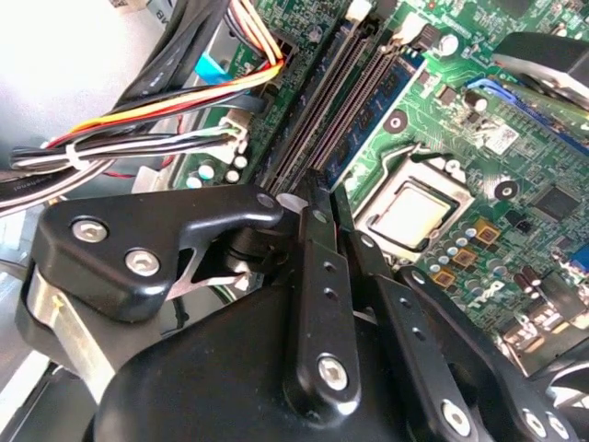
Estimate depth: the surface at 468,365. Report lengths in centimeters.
about 9.5 cm
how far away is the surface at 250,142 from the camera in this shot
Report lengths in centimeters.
about 17.8 cm
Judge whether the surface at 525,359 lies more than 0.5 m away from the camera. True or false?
false
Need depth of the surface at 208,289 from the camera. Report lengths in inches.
about 9.8 in
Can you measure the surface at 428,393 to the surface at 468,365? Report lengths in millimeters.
about 34 mm
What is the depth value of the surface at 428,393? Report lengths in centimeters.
about 6.9 cm
